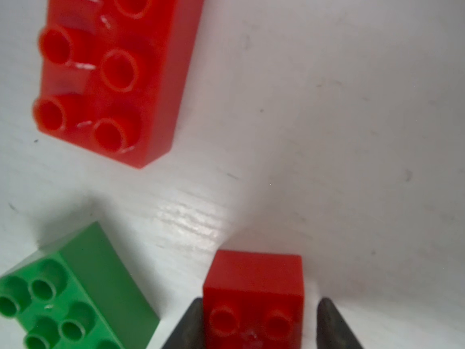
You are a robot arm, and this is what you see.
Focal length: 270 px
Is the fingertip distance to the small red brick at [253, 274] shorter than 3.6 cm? Yep.
